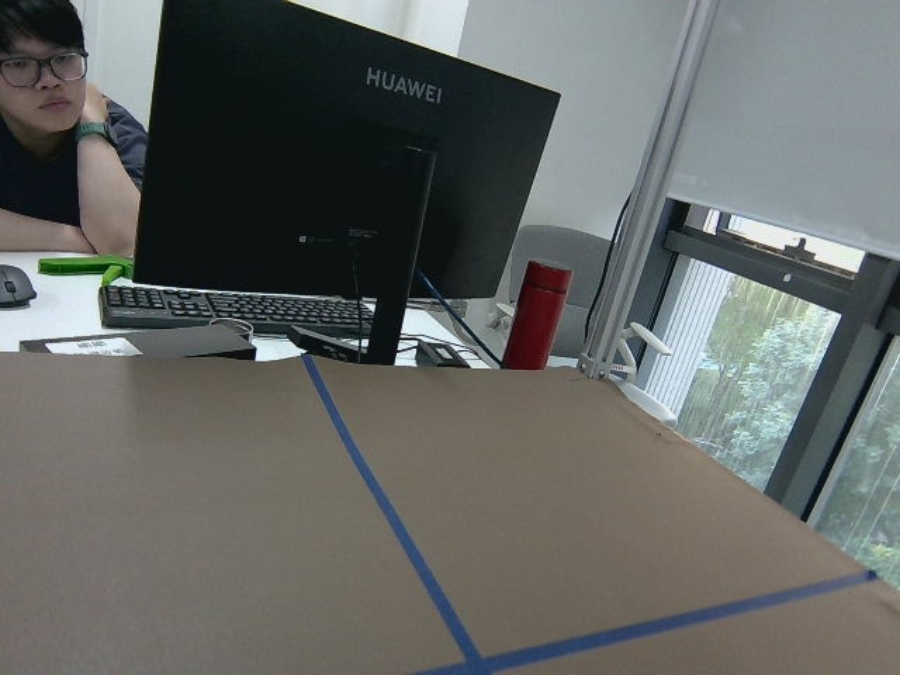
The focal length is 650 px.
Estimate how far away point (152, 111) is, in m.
0.627
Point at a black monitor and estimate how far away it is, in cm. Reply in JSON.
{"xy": [288, 111], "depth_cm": 69.1}
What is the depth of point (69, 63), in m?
0.983
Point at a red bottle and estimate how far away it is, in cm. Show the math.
Pixel: (544, 284)
Endpoints: (516, 312), (558, 323)
Size in pixels = sqrt((558 - 516)**2 + (323 - 312)**2) = 43 px
Actual size ~ 5.8 cm
Distance from the camera = focal length * actual size / size in pixels = 650 * 5.8 / 43 = 87.7 cm
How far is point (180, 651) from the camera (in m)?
0.318
